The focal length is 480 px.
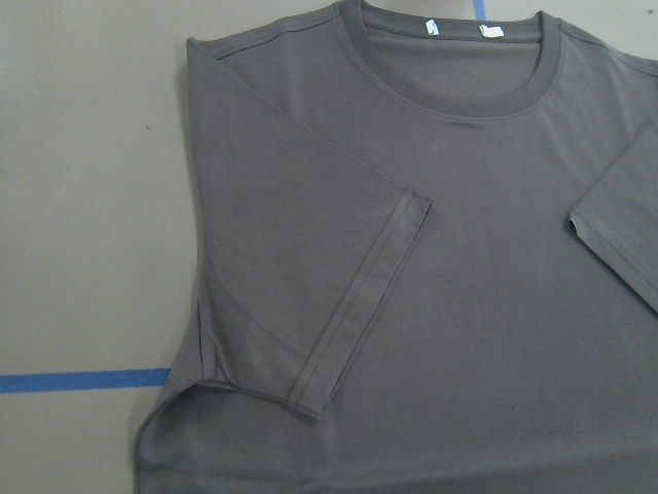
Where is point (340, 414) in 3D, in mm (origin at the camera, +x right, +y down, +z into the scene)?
(7, 101, 294)

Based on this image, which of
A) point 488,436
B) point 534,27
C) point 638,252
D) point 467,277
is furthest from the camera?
point 534,27

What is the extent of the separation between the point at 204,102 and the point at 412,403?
0.252 meters

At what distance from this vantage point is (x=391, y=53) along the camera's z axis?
1.282ft

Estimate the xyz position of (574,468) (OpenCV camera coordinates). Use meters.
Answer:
(0.158, 0.142, 0.309)

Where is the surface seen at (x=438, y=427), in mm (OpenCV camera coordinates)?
(69, 112, 302)

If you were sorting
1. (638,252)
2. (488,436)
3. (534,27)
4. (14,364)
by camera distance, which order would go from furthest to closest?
(534,27) → (638,252) → (488,436) → (14,364)

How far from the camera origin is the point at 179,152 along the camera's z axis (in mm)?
329

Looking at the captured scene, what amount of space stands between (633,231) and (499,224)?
0.115 meters

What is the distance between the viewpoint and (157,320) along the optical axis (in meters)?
0.293

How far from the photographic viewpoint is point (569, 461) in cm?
30.9

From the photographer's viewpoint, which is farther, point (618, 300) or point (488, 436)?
point (618, 300)

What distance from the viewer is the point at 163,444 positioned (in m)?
0.273

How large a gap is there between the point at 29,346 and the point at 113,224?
86mm

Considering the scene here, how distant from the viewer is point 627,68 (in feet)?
1.426

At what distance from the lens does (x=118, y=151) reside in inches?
12.67

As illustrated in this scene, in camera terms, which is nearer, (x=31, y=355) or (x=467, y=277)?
(x=31, y=355)

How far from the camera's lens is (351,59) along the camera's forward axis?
381mm

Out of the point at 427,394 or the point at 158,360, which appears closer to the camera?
the point at 158,360

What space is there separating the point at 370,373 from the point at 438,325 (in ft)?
0.189

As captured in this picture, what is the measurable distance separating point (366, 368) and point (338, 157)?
15.1cm

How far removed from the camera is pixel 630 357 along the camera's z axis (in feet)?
1.119

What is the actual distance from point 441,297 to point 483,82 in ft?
0.634
